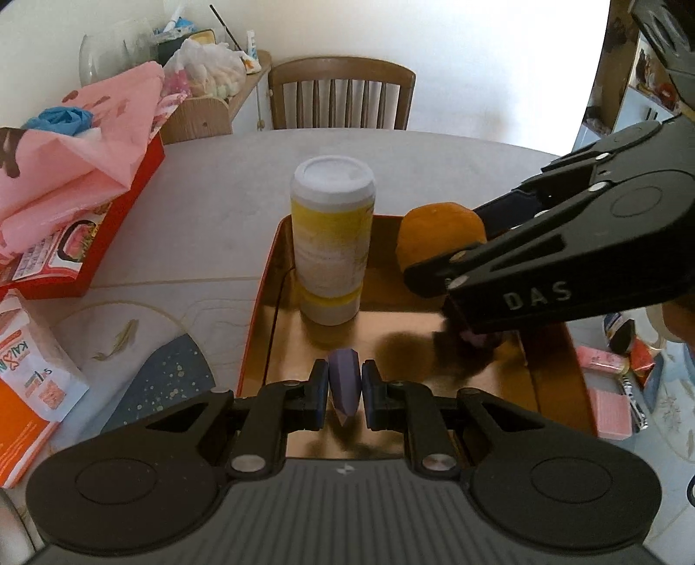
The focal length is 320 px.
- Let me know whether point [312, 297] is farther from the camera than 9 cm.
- yes
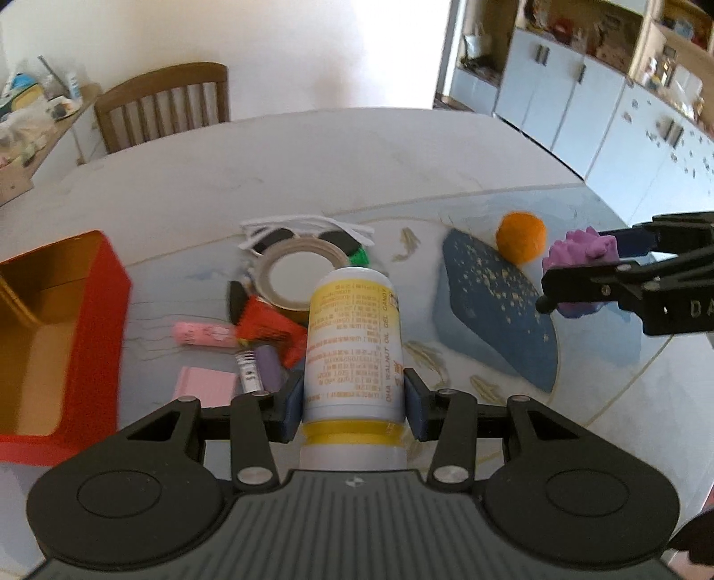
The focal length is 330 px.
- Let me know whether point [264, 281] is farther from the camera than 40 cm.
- no
